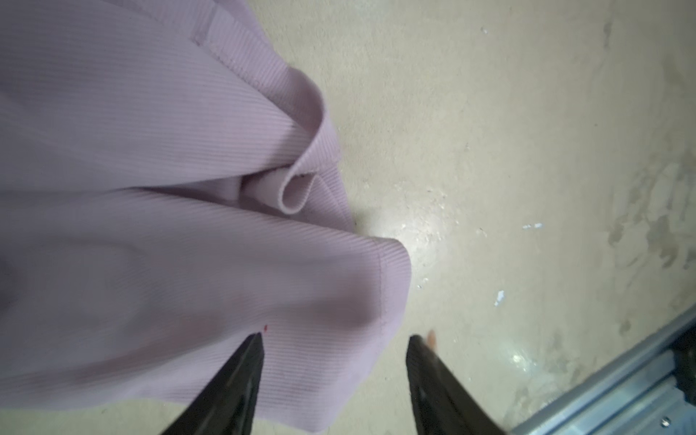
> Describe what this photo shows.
A ribbed, pale purple cloth lies loosely folded on a smooth beige surface with some worn or wet-looking patches. Two dark gripper fingers reach in from the bottom edge, one of them over the cloth. A grey metallic strip runs across the bottom right corner.
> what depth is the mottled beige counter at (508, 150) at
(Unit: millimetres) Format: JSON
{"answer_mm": 150}
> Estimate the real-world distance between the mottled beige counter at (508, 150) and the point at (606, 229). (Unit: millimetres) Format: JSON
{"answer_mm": 106}
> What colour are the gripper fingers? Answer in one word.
Black
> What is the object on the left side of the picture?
A folded, ribbed cloth
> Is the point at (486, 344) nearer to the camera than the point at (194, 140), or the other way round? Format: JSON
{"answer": "point at (194, 140)"}
